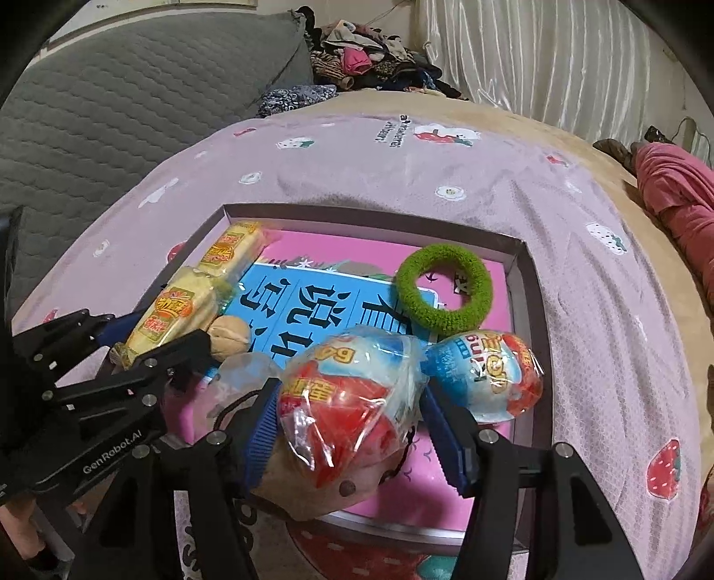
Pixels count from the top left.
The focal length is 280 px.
| depth of pixel [369, 526] | 111 mm |
| viewer distance to pixel [260, 238] | 231 mm |
| deeper object, pixel [291, 270] vs pixel [209, 342] | Pixel [291, 270] |
| more remote of pixel [487, 449] and pixel [186, 331] | Pixel [186, 331] |
| pixel [259, 434] observed depth | 78 mm |
